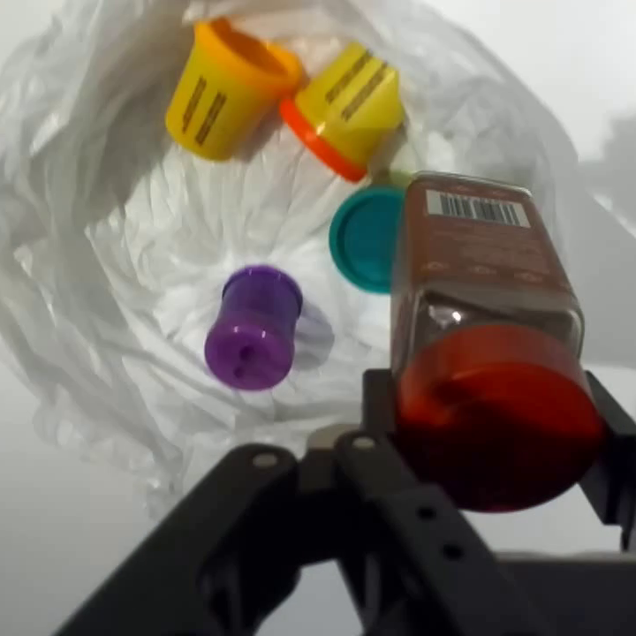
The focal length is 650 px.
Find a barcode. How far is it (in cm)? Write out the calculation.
Position in the image: (458, 206)
Opposite edges: (428, 202), (526, 216)
Span in the image = √((526 − 428)² + (216 − 202)²) = 99 px
Real span ≈ 2.7 cm
Depth = focal length × real span ÷ span in the image = 650 × 2.7 ÷ 99 = 17.7 cm
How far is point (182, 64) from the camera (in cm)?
32.2
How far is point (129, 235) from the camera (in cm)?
37.1
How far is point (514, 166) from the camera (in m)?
0.27
